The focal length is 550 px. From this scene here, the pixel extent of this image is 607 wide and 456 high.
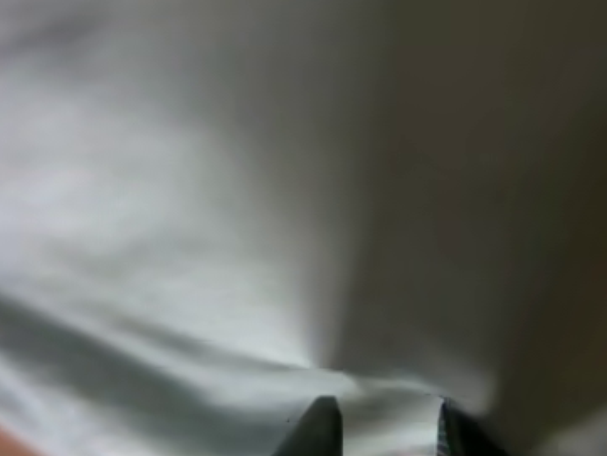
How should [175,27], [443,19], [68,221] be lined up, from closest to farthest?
1. [443,19]
2. [175,27]
3. [68,221]

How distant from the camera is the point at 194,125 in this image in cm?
11.4

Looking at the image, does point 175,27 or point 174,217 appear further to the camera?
point 174,217

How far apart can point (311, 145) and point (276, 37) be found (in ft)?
0.06

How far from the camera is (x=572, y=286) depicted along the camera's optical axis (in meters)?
0.09

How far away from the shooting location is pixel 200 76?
0.11 meters

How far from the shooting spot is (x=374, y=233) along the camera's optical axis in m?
0.10

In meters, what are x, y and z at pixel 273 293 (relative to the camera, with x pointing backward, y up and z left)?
(-0.128, -0.015, 0.006)

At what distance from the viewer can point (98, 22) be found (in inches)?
4.37

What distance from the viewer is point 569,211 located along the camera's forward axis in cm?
8.4

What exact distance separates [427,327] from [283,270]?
3.4 centimetres

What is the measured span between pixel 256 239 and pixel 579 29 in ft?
0.25

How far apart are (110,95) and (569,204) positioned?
94 millimetres

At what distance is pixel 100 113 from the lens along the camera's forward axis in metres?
0.13

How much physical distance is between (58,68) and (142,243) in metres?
0.04

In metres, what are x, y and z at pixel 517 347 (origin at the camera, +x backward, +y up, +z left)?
(-0.102, -0.024, -0.042)

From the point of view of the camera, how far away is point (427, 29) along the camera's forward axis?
3.18 inches

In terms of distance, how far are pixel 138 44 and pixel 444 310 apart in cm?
7.8

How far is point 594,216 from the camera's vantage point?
8.3 cm

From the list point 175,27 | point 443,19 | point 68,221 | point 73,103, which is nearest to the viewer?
point 443,19

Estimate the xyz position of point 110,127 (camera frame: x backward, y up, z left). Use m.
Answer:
(-0.127, 0.022, 0.041)

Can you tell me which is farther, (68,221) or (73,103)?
(68,221)

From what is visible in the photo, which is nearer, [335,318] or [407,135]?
[407,135]
